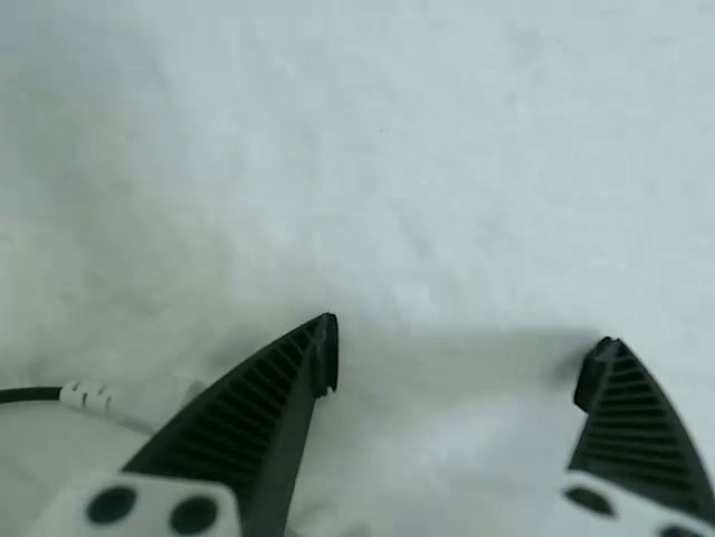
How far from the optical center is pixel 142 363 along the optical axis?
131mm

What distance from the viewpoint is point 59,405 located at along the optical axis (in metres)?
0.13

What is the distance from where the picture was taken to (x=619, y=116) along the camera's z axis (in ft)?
0.37

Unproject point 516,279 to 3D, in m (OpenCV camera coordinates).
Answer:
(0.036, 0.002, 0.120)

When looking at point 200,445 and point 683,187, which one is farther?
point 683,187

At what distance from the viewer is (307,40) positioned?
0.12m

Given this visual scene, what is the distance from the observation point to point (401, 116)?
0.12m

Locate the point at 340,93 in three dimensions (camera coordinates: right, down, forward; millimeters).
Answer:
(-6, -40, 116)

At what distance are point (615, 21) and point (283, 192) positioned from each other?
0.08 m

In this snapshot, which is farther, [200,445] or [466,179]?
[466,179]

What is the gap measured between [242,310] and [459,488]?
73 mm

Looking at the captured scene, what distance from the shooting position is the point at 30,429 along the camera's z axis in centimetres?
13.6

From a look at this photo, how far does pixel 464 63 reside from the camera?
11.3 centimetres

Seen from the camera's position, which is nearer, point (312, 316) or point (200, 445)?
point (200, 445)

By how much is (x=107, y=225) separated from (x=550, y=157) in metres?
0.11

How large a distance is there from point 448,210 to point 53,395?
0.11 meters

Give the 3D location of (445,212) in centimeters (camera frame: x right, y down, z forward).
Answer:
(1.9, -1.3, 11.9)

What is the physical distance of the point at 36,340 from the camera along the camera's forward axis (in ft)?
0.43

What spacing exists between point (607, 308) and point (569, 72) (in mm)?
55

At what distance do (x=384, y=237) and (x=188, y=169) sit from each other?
0.05 m

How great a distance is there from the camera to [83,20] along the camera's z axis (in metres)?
0.12
